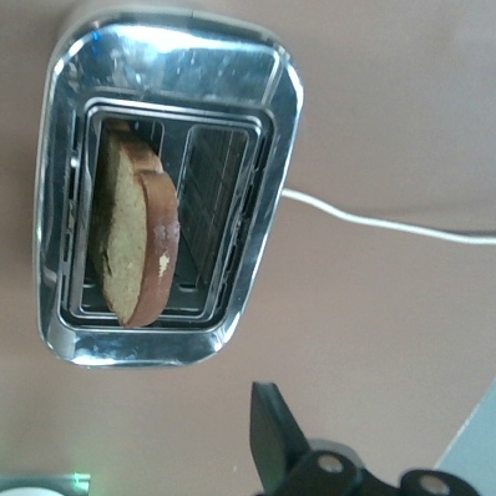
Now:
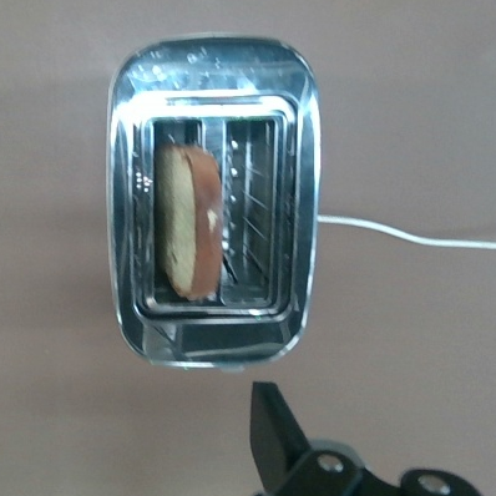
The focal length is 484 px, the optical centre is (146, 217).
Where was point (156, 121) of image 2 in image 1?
[106, 116]
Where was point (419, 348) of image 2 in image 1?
[319, 308]
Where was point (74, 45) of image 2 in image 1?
out of view
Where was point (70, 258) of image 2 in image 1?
out of view
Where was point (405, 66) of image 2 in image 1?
[380, 37]
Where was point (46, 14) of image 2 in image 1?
out of view
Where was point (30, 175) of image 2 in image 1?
out of view
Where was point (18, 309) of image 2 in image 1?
out of view
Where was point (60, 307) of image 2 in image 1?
out of view
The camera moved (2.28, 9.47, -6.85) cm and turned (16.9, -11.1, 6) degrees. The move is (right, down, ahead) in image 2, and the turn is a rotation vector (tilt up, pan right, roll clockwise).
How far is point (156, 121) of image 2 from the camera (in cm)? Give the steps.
Same point in image 1: (106, 116)
Lens distortion: small
Without the rotation = (106, 116) rotated by (-16.9, 11.1, -6) degrees = (198, 260)
Parallax in y = 260 - 121 = 139 px
Pixels from centre = 260 - 217 = 43 px
Depth = (focal length * move down - pixels from centre * move ahead) / parallax = (484 * 9.47 - 43 * (-6.85)) / 139 = (4583.48 - (-294.55)) / 139 = 4878.03 / 139 = 35.1 cm
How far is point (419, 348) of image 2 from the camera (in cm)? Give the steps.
Same point in image 1: (319, 308)
Lens distortion: small
Without the rotation = (319, 308) rotated by (-16.9, 11.1, -6) degrees = (481, 459)
Parallax in y = 459 - 348 = 111 px
Pixels from centre = 459 - 217 = 242 px
Depth = (focal length * move down - pixels from centre * move ahead) / parallax = (484 * 9.47 - 242 * (-6.85)) / 111 = (4583.48 - (-1657.7)) / 111 = 6241.18 / 111 = 56.2 cm
